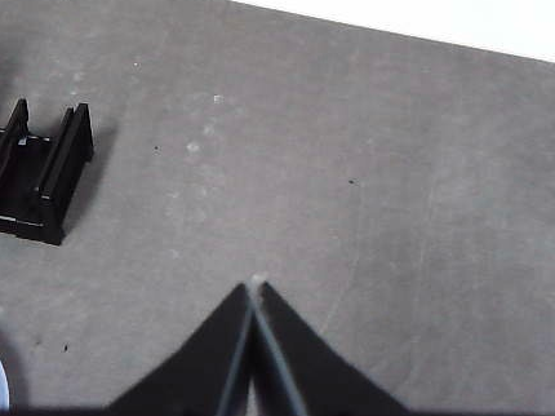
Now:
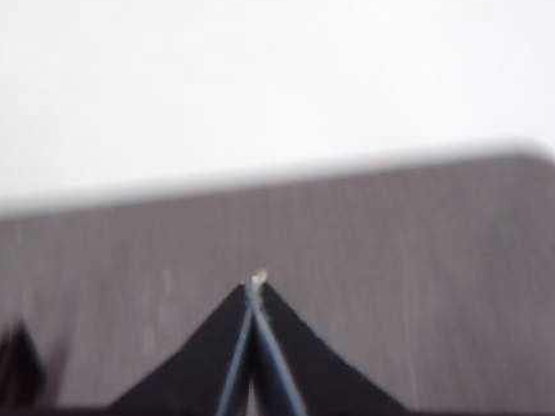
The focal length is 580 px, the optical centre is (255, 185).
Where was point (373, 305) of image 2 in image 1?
[403, 179]
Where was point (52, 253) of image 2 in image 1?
[106, 30]
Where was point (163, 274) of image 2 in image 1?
[214, 88]
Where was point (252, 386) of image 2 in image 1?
on the gripper
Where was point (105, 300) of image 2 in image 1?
[155, 97]
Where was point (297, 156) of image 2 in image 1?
[369, 5]
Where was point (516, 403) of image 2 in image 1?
[501, 299]
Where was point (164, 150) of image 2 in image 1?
out of view
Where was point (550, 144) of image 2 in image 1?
out of view
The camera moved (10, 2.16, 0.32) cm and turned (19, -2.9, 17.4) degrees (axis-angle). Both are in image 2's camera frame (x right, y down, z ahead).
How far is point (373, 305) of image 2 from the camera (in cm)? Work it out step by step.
Same point in image 1: (403, 179)
Lens distortion: small
Corrected for the turn = (403, 179) rotated by (-19, 2.9, -17.4) degrees = (462, 324)
Disparity in x = 462 - 373 = 89 px
Pixels from centre = 462 - 255 = 207 px
Depth = (focal length * move right - pixels from centre * move ahead) / disparity = (580 * 10 - 207 * 0.32) / 89 = (5800 - 66.24) / 89 = 5733.76 / 89 = 64.4 cm
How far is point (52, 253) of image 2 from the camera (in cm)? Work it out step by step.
Same point in image 1: (106, 30)
Lens distortion: small
Corrected for the turn = (106, 30) rotated by (-19, 2.9, -17.4) degrees = (130, 269)
Disparity in x = 130 - 52 = 78 px
Pixels from centre = 130 - 255 = -125 px
Depth = (focal length * move right - pixels from centre * move ahead) / disparity = (580 * 10 - (-125) * 0.32) / 78 = (5800 - (-40)) / 78 = 5840 / 78 = 74.9 cm
